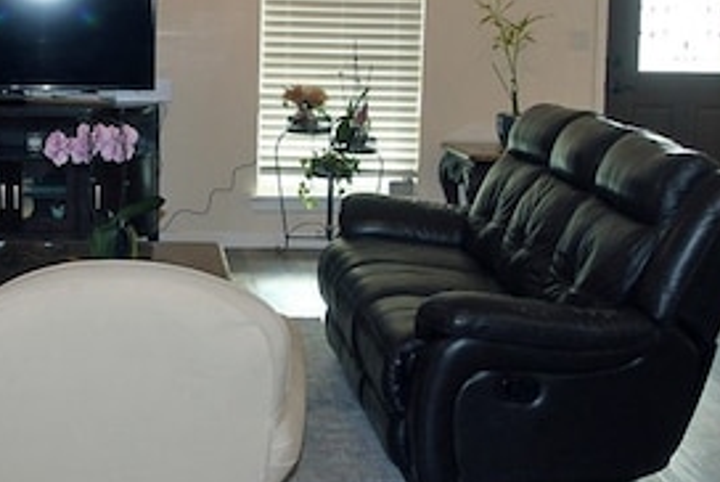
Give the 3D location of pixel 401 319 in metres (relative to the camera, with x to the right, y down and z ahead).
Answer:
(0.12, 0.24, 4.91)

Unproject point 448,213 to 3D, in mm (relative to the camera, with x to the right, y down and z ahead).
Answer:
(361, -116, 6528)

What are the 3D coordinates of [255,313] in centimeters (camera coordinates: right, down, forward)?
(-21, 15, 319)

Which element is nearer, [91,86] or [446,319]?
[446,319]

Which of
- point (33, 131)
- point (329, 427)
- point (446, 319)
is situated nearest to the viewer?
point (446, 319)

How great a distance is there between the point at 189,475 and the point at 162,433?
12 cm

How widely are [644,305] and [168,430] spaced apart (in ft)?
6.14

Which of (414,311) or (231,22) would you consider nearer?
(414,311)

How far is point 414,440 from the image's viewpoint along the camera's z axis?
181 inches

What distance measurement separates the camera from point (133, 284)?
3.09 meters

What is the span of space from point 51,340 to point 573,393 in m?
1.96

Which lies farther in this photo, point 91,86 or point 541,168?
point 91,86

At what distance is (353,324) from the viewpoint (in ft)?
17.8

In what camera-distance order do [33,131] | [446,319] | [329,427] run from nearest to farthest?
[446,319] → [329,427] → [33,131]

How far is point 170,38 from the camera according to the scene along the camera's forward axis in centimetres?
880

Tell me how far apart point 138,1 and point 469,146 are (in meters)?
1.98

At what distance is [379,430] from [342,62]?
435 centimetres

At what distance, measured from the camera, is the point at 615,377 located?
4.63 meters

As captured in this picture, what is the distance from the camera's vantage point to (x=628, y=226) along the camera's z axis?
193 inches

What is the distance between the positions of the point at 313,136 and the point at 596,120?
3.33m

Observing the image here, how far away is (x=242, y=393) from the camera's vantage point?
324 cm

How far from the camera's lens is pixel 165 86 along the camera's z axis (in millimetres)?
8820

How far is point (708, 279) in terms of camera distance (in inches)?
183
